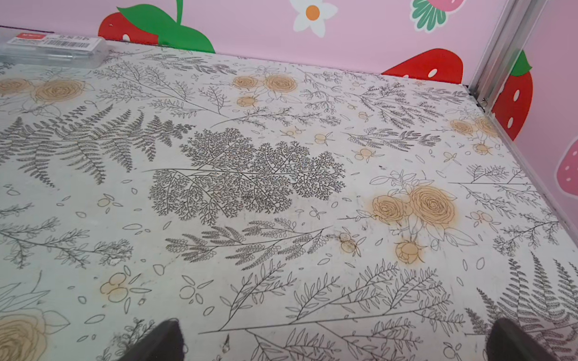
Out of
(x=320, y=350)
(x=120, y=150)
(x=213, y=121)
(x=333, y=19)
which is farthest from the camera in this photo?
(x=333, y=19)

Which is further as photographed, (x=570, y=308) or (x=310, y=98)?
(x=310, y=98)

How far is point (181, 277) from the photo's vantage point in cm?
21.1

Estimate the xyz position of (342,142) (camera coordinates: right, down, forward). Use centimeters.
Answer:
(5.5, -3.6, 31.2)

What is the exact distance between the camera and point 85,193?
0.827ft

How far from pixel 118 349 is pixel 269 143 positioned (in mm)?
181

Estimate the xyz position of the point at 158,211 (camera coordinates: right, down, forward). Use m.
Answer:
(-0.090, 0.020, 0.244)

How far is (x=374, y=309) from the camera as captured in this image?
0.653 ft

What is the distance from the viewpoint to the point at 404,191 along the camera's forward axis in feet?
0.89

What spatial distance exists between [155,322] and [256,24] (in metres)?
0.36

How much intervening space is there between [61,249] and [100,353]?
74mm

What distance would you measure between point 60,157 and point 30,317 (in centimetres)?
12.5

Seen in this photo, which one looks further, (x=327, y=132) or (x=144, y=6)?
(x=144, y=6)

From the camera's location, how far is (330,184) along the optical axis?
0.892 ft

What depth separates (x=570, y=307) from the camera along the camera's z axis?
0.660ft

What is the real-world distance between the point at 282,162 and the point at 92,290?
0.502 ft

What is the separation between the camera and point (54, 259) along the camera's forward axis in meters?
0.22

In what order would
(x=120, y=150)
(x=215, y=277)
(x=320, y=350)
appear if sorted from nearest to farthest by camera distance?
(x=320, y=350) → (x=215, y=277) → (x=120, y=150)

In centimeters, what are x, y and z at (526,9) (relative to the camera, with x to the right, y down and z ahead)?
(31.0, -21.0, 36.0)

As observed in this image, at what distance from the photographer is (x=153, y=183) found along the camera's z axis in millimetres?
263

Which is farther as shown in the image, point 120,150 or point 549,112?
point 549,112

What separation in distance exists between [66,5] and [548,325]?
1.960 ft

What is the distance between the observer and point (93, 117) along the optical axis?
0.31 m
